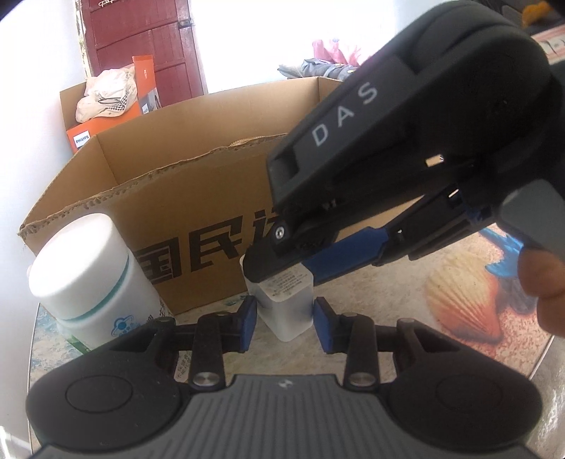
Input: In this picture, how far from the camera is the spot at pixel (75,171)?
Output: 181mm
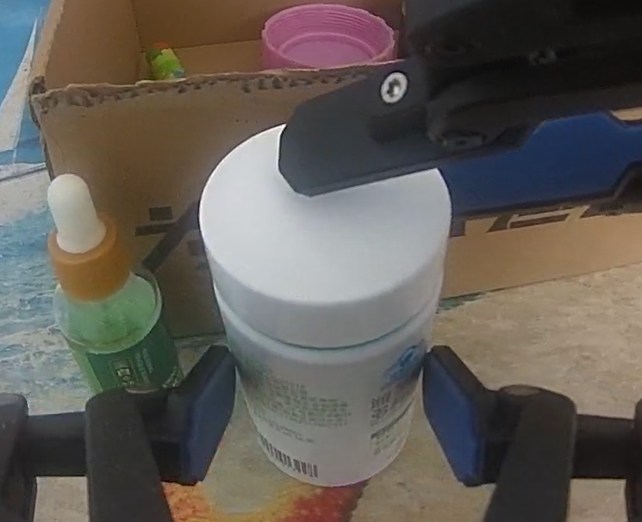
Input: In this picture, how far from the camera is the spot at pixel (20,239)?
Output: 269mm
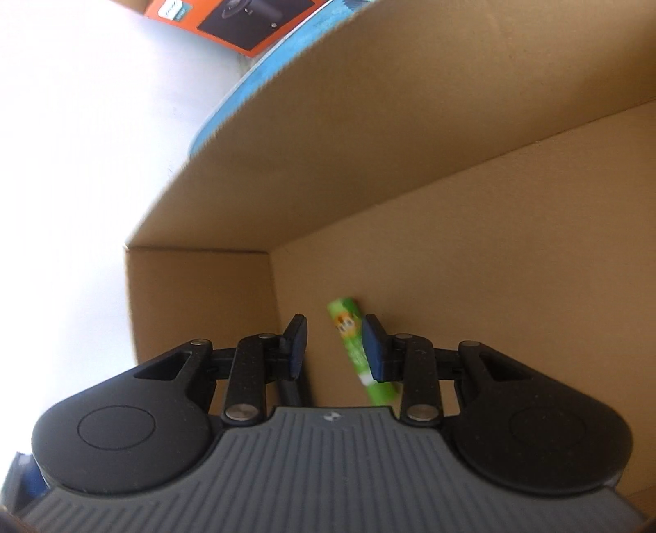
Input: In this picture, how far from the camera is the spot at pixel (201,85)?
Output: 949mm
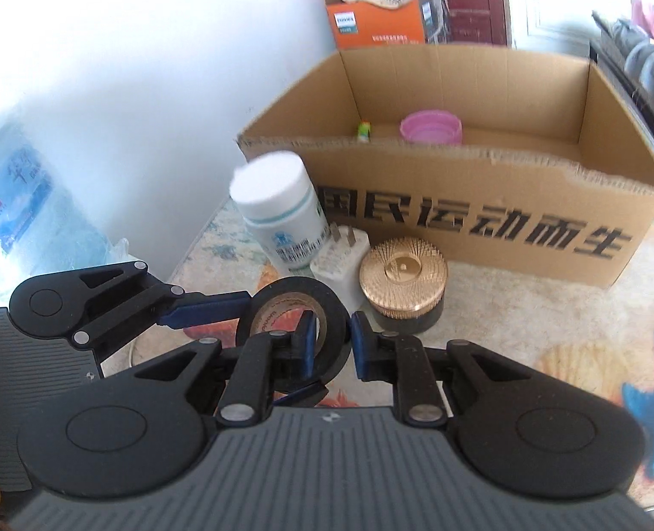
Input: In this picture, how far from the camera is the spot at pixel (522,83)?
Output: 271mm
